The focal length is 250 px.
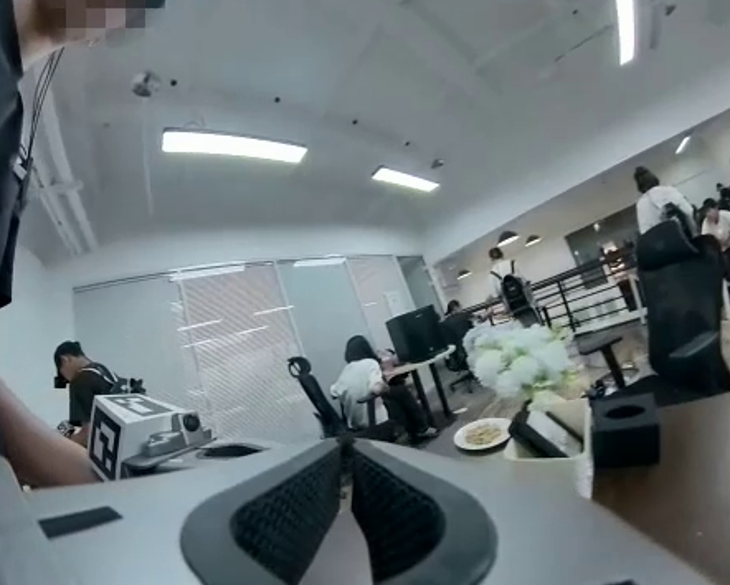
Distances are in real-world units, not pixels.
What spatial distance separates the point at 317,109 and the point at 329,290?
7.622 feet

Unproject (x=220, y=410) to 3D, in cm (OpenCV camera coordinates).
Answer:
(-147.8, 119.2, 213.8)

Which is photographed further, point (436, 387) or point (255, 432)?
point (436, 387)

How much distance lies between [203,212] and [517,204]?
466.3cm

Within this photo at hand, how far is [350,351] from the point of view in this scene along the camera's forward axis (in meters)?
2.02

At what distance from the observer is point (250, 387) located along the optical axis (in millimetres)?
2401

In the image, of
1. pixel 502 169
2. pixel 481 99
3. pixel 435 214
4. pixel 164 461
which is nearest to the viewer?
pixel 164 461

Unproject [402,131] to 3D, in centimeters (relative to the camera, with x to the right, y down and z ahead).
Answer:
(56.9, -240.2, 341.8)

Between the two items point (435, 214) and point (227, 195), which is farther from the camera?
point (435, 214)

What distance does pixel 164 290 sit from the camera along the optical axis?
2.23 m

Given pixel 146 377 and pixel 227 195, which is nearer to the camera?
pixel 146 377

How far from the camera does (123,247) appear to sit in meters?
2.07

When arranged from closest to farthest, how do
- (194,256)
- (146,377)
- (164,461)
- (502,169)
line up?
(164,461) → (146,377) → (194,256) → (502,169)

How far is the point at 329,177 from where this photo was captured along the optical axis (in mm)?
3811

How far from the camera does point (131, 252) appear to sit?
2.11m

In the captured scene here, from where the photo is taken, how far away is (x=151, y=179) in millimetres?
2279

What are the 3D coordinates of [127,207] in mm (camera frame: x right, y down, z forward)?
(-2749, -1081, 2172)

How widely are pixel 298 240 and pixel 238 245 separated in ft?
2.77

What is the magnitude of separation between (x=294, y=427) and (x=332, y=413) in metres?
1.11

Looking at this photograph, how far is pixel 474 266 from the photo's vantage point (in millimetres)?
4967

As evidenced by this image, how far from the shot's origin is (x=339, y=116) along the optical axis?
9.449ft

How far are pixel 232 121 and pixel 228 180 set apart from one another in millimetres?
858

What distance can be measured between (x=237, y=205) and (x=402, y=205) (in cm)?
325.8
